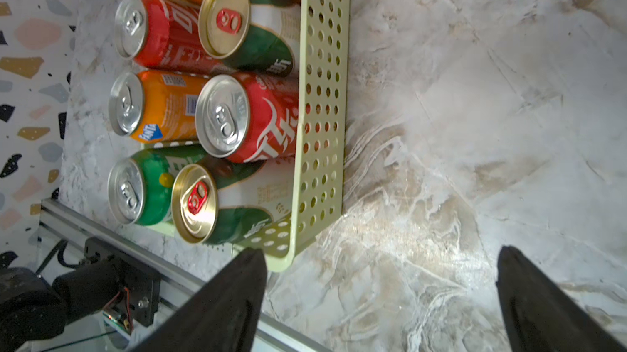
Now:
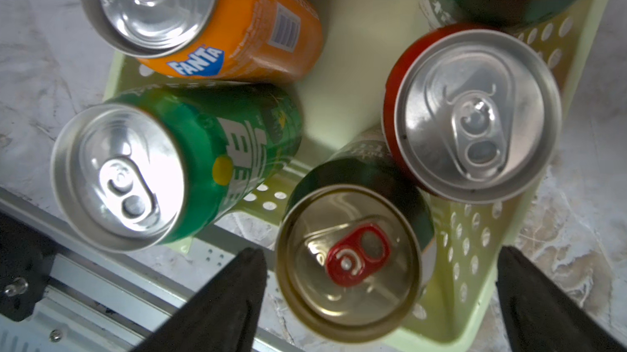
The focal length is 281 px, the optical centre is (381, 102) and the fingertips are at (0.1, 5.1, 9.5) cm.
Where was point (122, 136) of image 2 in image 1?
[128, 173]
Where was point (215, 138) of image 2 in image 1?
[163, 166]
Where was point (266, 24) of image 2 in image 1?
[179, 106]
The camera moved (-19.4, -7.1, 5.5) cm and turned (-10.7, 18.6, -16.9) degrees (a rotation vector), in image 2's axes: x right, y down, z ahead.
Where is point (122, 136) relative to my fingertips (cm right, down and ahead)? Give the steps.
Same point in image 1: (128, 173)
Lens distortion: small
With the camera's turn undone = (128, 173) rotated by (10.7, -18.6, 16.9) degrees = (-122, 9)
Parallax in x = -122 - 122 = -244 px
Pixels from centre = -122 - 381 = -503 px
Depth = (focal length * move right - pixels from centre * move ahead) / parallax = (281 * (-19.4) - (-503) * 5.5) / (-244) = (-5451.4 - (-2766.5)) / (-244) = -2684.9 / (-244) = 11.0 cm
Right of the camera = (x - centre x) * depth / focal length = (122 - 381) * 11.0 / 281 = -10.1 cm
Down from the camera = (y - centre y) * depth / focal length = (136 - 102) * 11.0 / 281 = 1.3 cm
Offset = (right, down, depth) - fingertips = (-10.1, 1.3, 11.0) - (0.1, 5.1, 9.5) = (-10.2, -3.8, 1.5) cm
If I closed now, would that point be between the fingertips? no
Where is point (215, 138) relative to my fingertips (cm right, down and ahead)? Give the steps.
Same point in image 1: (163, 166)
Lens distortion: small
With the camera's turn undone = (163, 166) rotated by (10.7, -18.6, 16.9) degrees = (-45, 18)
Parallax in x = -45 - 215 = -260 px
Pixels from centre = -45 - 381 = -426 px
Depth = (focal length * move right - pixels from centre * move ahead) / parallax = (281 * (-19.4) - (-426) * 5.5) / (-260) = (-5451.4 - (-2343)) / (-260) = -3108.4 / (-260) = 12.0 cm
Right of the camera = (x - centre x) * depth / focal length = (215 - 381) * 12.0 / 281 = -7.1 cm
Down from the camera = (y - centre y) * depth / focal length = (138 - 102) * 12.0 / 281 = 1.5 cm
Offset = (right, down, depth) - fingertips = (-7.1, 1.5, 12.0) - (0.1, 5.1, 9.5) = (-7.2, -3.6, 2.5) cm
If I closed now, would that point be between the fingertips? no
